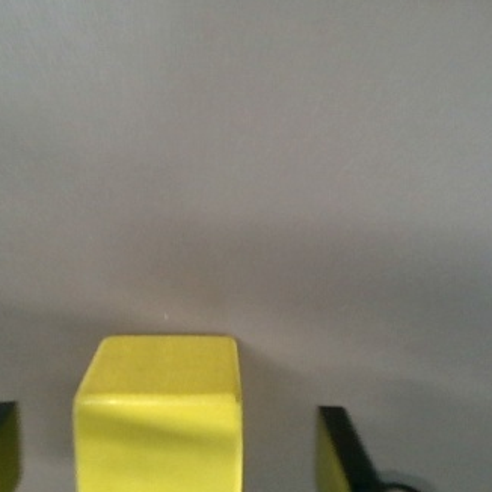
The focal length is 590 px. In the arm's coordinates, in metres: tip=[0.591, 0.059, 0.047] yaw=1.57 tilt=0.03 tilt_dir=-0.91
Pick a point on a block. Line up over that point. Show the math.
Block: at (157, 412)
Going straight down, the gripper lands at: (173, 420)
Offset right in the picture ≈ -0.004 m
Offset up in the picture ≈ 0.002 m
Picture right, in the arm's axes = (cos(yaw), sin(yaw)) = (cos(1.57), sin(1.57)) = (0.001, 1.000)
Picture up, in the arm's axes = (-sin(yaw), cos(yaw)) = (-1.000, 0.001)
Move = offset right · picture right + offset up · picture up = -0.004 · (0.001, 1.000) + 0.002 · (-1.000, 0.001) = (-0.002, -0.004) m
Target = tip + move = (0.591, 0.059) + (-0.002, -0.004) = (0.589, 0.055) m
Length of the move = √((-0.002)² + (-0.004)²) = 0.004 m
Lined up before moving (within 0.02 m)? 0.004 < 0.02, so yes
